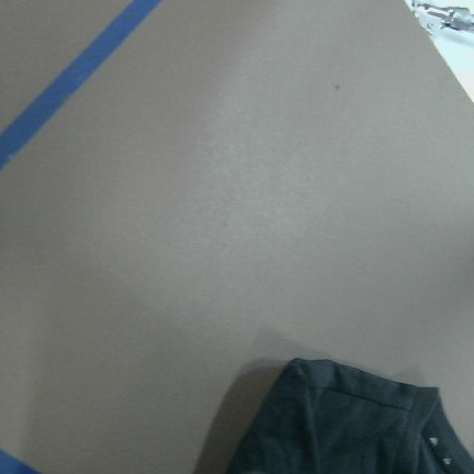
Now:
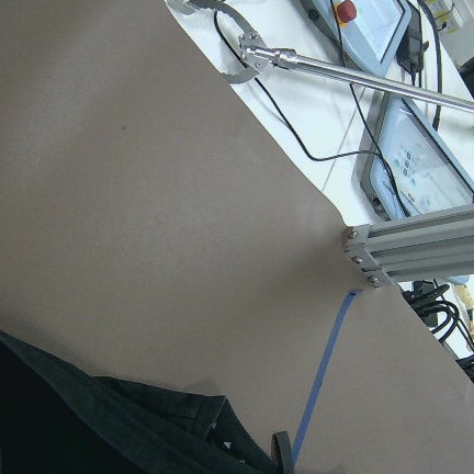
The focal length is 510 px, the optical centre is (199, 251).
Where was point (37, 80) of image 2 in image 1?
[261, 35]
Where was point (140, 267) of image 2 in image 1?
[354, 243]
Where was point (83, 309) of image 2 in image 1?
[304, 287]
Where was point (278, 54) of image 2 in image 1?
[451, 13]
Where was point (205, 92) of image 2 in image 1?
[411, 51]
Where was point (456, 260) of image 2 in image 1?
out of view
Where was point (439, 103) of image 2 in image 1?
out of view
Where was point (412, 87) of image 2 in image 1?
out of view
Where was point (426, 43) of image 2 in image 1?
out of view
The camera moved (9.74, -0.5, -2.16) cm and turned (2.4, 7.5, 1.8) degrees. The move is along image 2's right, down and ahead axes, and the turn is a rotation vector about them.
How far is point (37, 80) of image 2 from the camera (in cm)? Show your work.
Same point in image 1: (261, 35)
Lens distortion: small
Corrected for the turn = (261, 35) rotated by (-2.4, -7.5, -1.8) degrees = (187, 60)
Disparity in x = 187 − 37 = 150 px
Pixels from centre = 187 − 199 = -12 px
Depth = (focal length × move right − pixels from centre × move ahead) / disparity = (510 × 9.74 − (-12) × (-2.16)) / 150 = (4967.4 − 25.92) / 150 = 4941.48 / 150 = 32.9 cm
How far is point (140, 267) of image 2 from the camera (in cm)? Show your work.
Same point in image 1: (354, 243)
Lens distortion: small
Corrected for the turn = (354, 243) rotated by (-2.4, -7.5, -1.8) degrees = (283, 261)
Disparity in x = 283 − 140 = 143 px
Pixels from centre = 283 − 199 = 84 px
Depth = (focal length × move right − pixels from centre × move ahead) / disparity = (510 × 9.74 − 84 × (-2.16)) / 143 = (4967.4 − (-181.44)) / 143 = 5148.84 / 143 = 36.0 cm
